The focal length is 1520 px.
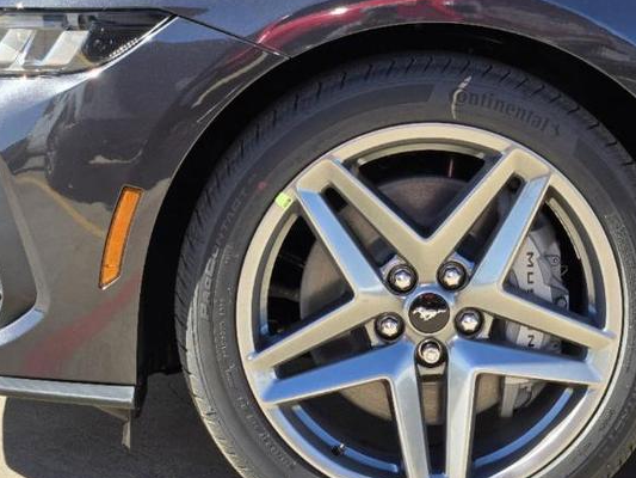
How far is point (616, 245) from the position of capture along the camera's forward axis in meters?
2.64

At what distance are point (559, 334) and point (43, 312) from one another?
35.7 inches

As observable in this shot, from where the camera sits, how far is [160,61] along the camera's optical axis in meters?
2.56

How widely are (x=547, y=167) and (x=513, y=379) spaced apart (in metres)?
0.40

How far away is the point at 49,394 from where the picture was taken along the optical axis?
106 inches

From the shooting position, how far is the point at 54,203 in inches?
103

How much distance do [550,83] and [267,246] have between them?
0.58 metres

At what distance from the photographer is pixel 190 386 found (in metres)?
2.73

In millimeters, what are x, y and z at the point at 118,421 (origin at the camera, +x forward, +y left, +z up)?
(3436, 448, -409)

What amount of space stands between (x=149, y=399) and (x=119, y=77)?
119cm

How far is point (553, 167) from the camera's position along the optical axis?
2629 millimetres

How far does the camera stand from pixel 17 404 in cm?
354

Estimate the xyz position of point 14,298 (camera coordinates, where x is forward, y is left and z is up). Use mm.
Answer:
(2688, 533, -104)

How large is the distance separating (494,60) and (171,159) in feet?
1.96

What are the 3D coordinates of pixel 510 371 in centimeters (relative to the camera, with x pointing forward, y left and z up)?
(269, -34, -23)

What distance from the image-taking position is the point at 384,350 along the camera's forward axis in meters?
2.70

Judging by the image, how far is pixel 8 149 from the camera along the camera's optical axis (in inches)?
103

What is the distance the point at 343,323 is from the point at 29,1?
0.78 m
